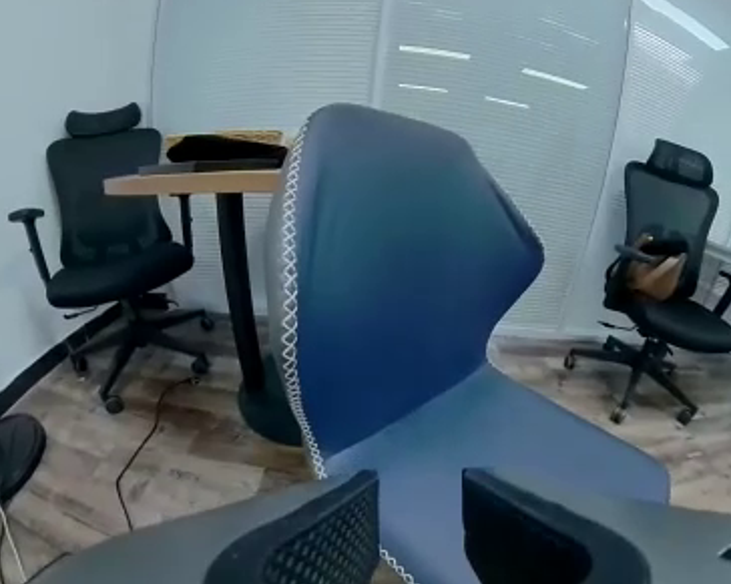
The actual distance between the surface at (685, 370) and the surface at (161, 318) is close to 2.714 m.
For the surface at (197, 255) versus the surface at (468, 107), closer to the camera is the surface at (468, 107).
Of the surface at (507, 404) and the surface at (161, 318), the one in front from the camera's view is the surface at (507, 404).
